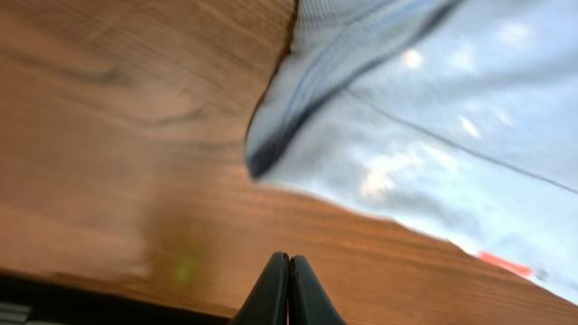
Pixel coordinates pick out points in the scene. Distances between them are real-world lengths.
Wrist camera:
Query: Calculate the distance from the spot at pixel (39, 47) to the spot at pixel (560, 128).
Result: Roughly 26 centimeters.
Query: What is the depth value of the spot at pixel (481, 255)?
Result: Somewhere near 24 centimeters.
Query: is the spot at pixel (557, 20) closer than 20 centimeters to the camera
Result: yes
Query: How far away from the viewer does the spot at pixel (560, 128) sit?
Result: Roughly 16 centimeters.
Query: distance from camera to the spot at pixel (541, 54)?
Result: About 13 centimeters from the camera.
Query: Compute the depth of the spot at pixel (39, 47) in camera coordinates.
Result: It's roughly 12 centimeters from the lens.
